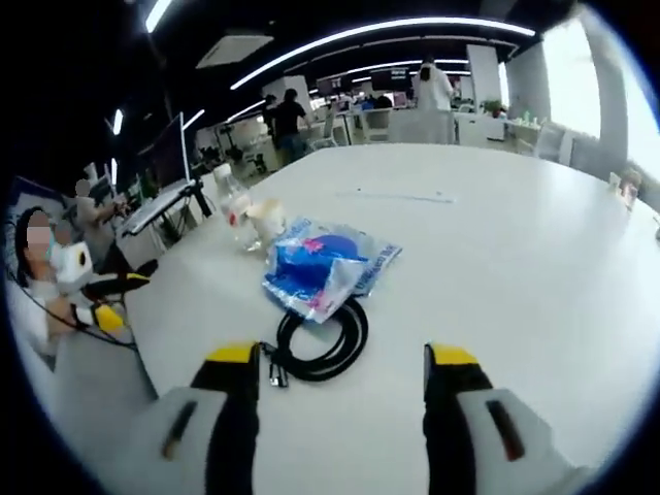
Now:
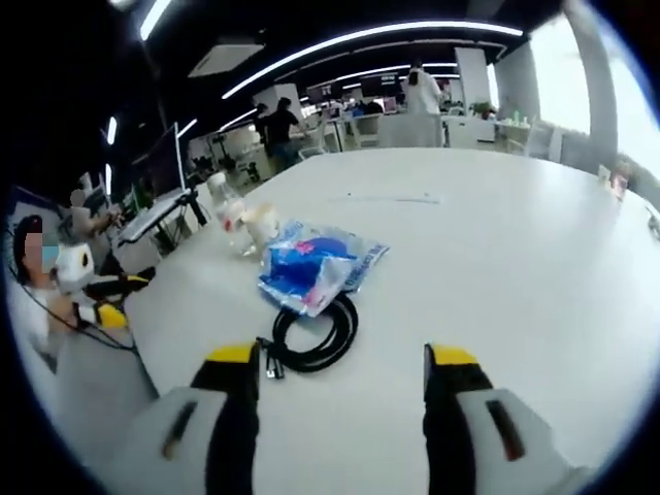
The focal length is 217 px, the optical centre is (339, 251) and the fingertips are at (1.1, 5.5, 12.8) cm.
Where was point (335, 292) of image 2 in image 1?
[344, 296]
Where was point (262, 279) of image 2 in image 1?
[267, 278]
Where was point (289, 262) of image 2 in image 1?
[296, 262]
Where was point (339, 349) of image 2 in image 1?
[348, 357]
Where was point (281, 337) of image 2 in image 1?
[285, 343]
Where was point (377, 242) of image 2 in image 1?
[389, 243]
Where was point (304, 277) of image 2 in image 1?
[312, 279]
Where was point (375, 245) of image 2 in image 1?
[387, 246]
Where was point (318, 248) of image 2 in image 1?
[327, 247]
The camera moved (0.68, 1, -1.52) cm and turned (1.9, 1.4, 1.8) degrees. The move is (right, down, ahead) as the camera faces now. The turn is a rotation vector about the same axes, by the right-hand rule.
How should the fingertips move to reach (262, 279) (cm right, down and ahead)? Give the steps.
Same point in image 1: (267, 278)
Lens distortion: too large to triangulate
Estimated depth ~ 32.0 cm
Right of the camera ~ -12.0 cm
Down from the camera ~ 4.5 cm
Offset = (right, down, depth) - fingertips = (-12.0, 4.5, 32.0) - (1.1, 5.5, 12.8) = (-13.1, -1.0, 19.2) cm
Would the fingertips close on that exact spot? no
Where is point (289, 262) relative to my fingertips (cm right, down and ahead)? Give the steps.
Same point in image 1: (296, 262)
Lens distortion: small
Corrected for the turn = (296, 262) rotated by (-1.9, -1.4, -1.8) degrees = (291, 271)
Parallax in y = 271 - 262 = 9 px, too small to triangulate
Estimated depth ~ 29.8 cm
Right of the camera ~ -7.1 cm
Down from the camera ~ 1.6 cm
Offset = (right, down, depth) - fingertips = (-7.1, 1.6, 29.8) - (1.1, 5.5, 12.8) = (-8.2, -3.9, 17.0) cm
Would the fingertips close on that exact spot? no
